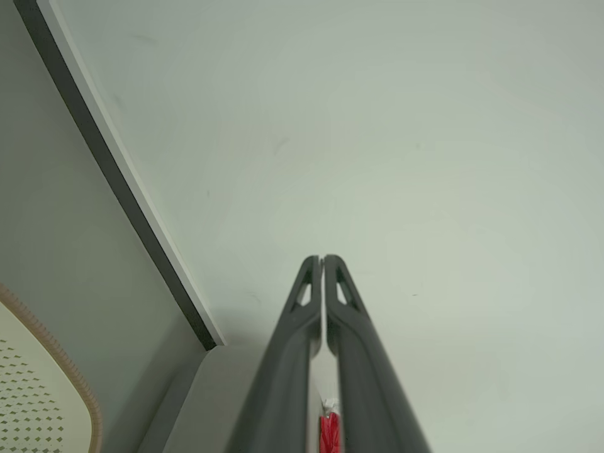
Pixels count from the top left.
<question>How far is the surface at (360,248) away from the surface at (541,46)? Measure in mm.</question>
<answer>458</answer>
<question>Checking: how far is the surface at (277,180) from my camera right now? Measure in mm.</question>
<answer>618</answer>
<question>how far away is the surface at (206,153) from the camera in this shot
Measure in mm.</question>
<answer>607</answer>
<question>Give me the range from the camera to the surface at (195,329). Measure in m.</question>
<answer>0.857</answer>
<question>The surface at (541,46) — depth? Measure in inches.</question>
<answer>17.9</answer>
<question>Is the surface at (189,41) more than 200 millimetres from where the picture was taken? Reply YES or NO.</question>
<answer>YES.</answer>
